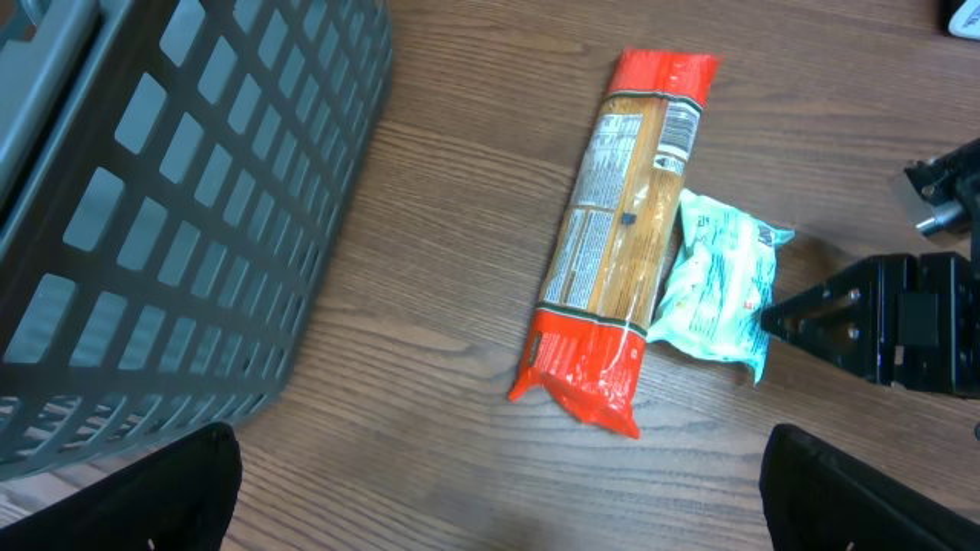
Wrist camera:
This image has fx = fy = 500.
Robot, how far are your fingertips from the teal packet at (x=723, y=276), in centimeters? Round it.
30 cm

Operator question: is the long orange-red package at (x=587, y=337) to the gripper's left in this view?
Nope

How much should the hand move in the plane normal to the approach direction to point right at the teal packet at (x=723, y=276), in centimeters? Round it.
Right 16 cm; down 8 cm

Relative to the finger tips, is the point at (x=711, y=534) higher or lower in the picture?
Lower

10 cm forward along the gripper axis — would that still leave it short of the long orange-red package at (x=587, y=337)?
Yep

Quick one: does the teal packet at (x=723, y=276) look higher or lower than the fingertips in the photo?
Higher

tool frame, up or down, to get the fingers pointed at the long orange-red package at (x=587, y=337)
Down

